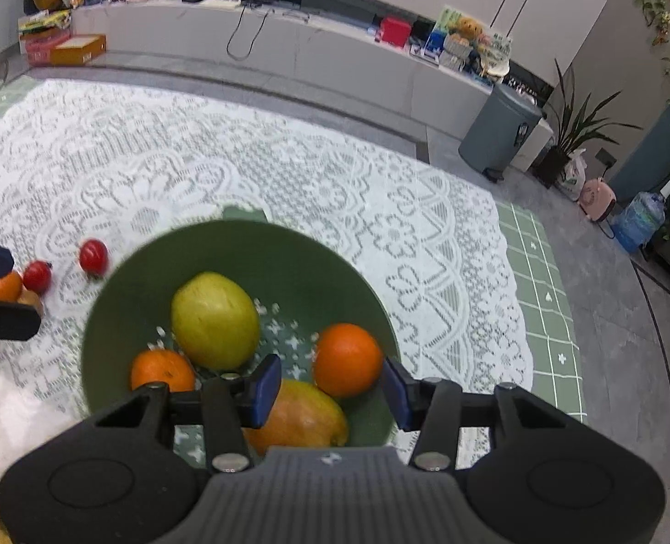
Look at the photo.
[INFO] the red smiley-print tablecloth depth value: Red smiley-print tablecloth not found
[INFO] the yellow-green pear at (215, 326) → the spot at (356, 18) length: 1.818m
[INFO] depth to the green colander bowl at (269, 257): 0.254m
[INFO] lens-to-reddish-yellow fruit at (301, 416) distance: 0.192m
